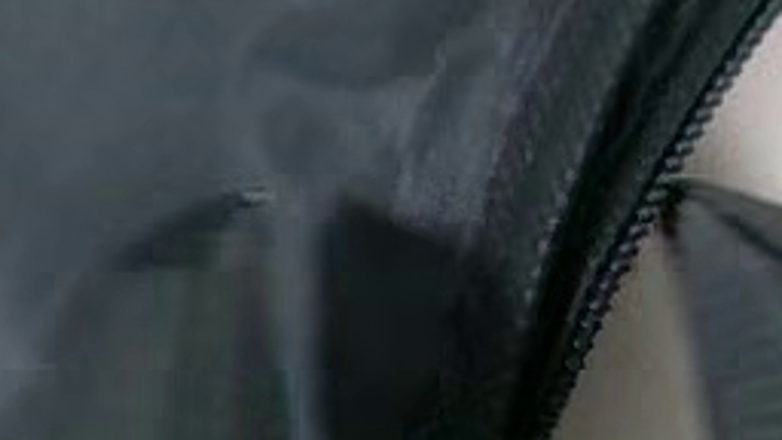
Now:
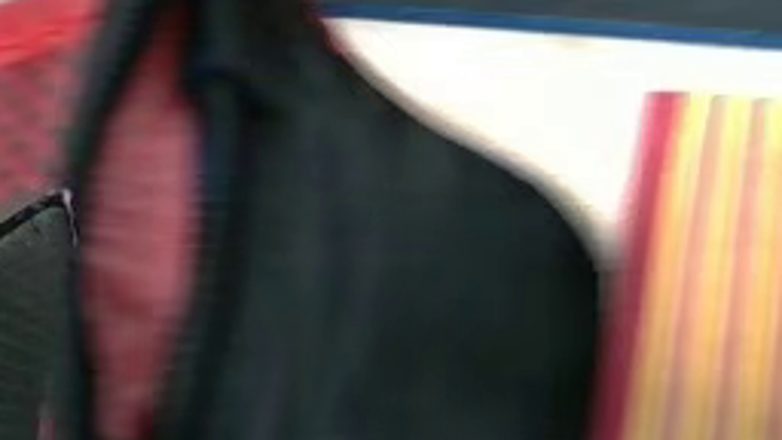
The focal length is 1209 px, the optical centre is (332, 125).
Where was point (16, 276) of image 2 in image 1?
on the gripper
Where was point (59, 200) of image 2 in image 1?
on the gripper
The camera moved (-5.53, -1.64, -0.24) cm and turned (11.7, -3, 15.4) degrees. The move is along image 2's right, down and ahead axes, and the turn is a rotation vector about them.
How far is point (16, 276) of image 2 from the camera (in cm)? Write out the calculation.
Same point in image 1: it moves with the camera, so can't triangulate
Estimated depth ≈ 9.0 cm
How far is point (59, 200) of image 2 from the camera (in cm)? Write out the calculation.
Same point in image 1: it moves with the camera, so can't triangulate
Estimated depth ≈ 10.4 cm
